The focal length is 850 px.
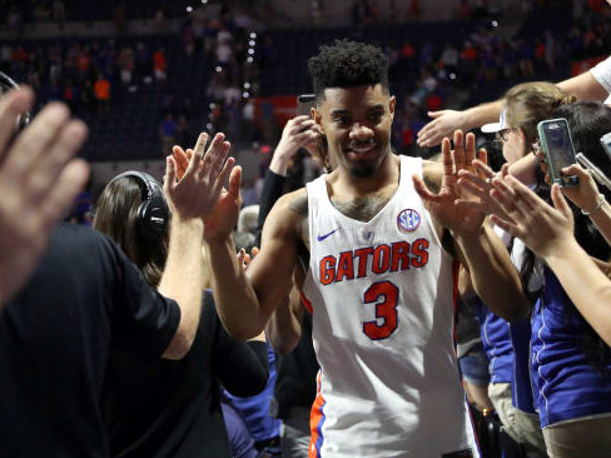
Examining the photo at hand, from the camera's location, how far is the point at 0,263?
3.21 ft

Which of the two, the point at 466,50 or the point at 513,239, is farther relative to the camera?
the point at 466,50

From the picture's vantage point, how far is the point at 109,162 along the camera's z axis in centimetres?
1806

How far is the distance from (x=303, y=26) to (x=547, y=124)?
821 inches

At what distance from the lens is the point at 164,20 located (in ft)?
74.5

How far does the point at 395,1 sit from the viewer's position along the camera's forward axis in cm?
2276

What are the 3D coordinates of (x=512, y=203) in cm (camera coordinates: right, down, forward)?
(51, -6, 211)

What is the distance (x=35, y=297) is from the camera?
1.64 meters

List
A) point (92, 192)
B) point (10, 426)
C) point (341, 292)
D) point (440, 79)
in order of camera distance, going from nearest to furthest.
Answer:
point (10, 426) → point (341, 292) → point (92, 192) → point (440, 79)

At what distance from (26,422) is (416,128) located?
52.5 feet

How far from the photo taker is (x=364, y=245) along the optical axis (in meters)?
2.80

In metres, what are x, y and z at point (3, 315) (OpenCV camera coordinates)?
(-0.56, 0.16, 1.60)

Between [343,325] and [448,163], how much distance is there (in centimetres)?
65

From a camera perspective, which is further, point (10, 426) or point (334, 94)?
point (334, 94)

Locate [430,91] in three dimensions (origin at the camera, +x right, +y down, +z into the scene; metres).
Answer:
(2.77, -3.04, 18.84)

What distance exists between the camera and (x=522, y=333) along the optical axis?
11.8 ft

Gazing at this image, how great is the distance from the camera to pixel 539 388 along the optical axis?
312 cm

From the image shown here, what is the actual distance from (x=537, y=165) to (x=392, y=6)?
20102 mm

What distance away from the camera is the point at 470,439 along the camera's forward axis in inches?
106

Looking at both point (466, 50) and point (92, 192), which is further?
point (466, 50)

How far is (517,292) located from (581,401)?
0.54m

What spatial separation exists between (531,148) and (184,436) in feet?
6.14

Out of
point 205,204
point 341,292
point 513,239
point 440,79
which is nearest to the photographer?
point 205,204
